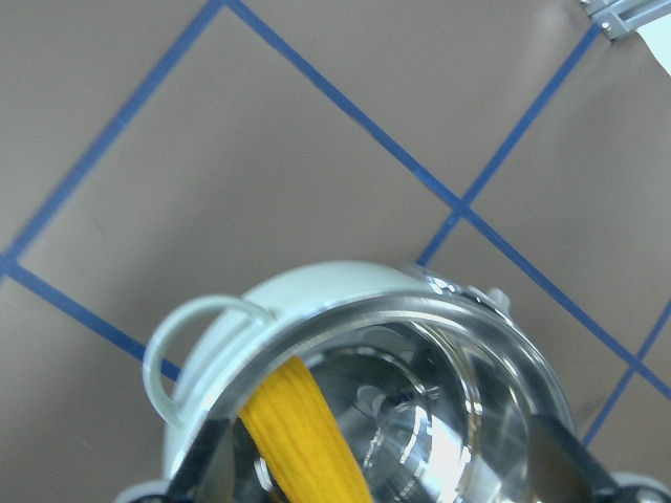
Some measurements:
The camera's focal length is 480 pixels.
<question>what depth is the point at <157, 318> at
In mm, please. Just the number.</question>
<answer>345</answer>
<question>what depth is the point at <110, 268> at
In mm, please. Just the number.</question>
<answer>335</answer>
<question>what depth is the point at <362, 244> at
In mm, please. Just the number.</question>
<answer>384</answer>
<question>what depth is the point at <232, 115> at
In mm, please. Just the number.</question>
<answer>350</answer>
<question>what depth is the point at <367, 169> at
In mm, please. Just the number.</question>
<answer>381</answer>
